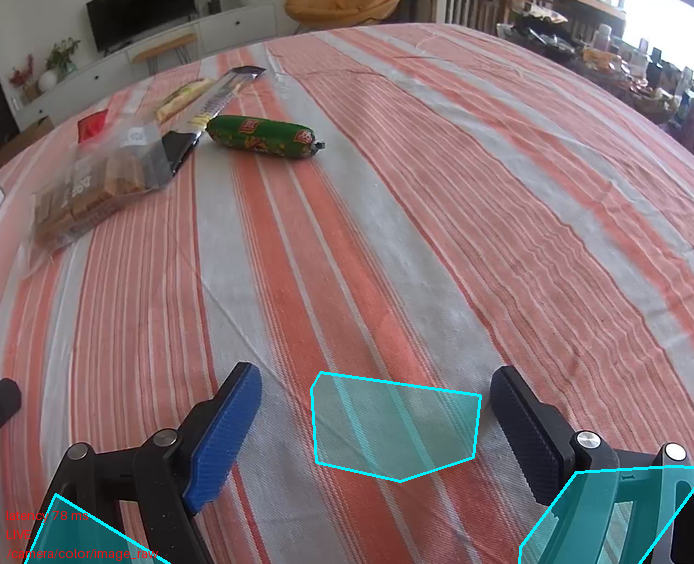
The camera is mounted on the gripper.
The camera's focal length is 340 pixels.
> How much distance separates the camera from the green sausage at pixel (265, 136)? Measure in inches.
8.0
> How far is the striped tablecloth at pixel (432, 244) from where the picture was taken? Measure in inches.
6.3
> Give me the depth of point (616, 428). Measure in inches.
3.8
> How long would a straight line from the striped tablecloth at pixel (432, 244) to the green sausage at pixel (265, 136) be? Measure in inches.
5.1
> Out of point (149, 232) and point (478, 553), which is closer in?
point (478, 553)
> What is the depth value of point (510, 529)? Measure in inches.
3.2
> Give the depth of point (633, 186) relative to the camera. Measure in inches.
7.4
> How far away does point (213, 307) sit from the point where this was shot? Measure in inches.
5.7
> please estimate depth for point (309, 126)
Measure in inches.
9.5
